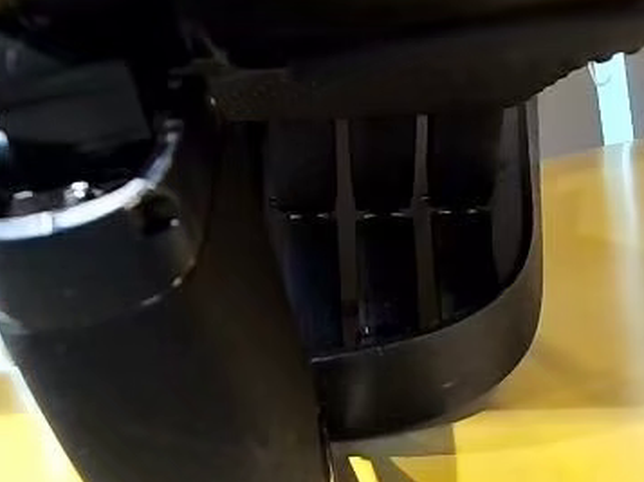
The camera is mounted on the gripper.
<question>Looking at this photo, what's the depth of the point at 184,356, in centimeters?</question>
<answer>6.1 cm</answer>
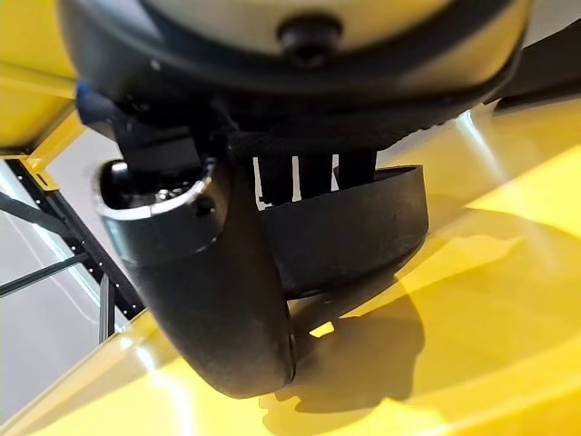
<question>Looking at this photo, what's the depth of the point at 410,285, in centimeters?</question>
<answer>10.9 cm</answer>
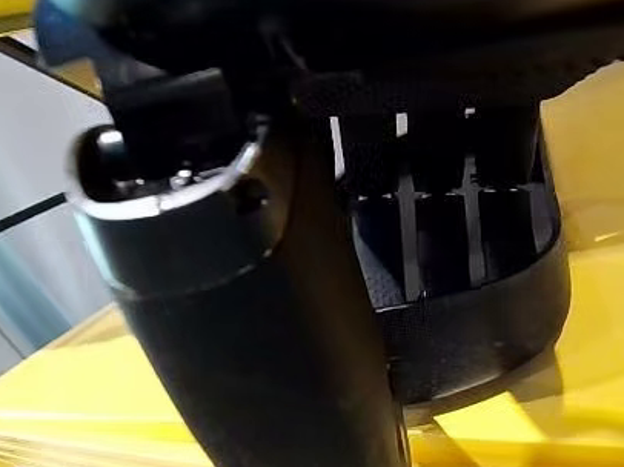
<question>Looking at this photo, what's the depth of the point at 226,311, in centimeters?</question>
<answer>6.7 cm</answer>
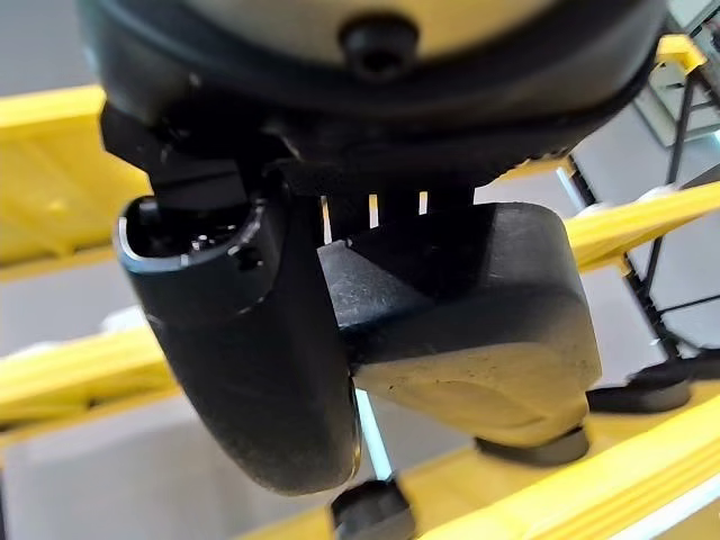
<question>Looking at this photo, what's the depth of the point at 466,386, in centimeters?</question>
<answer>10.4 cm</answer>
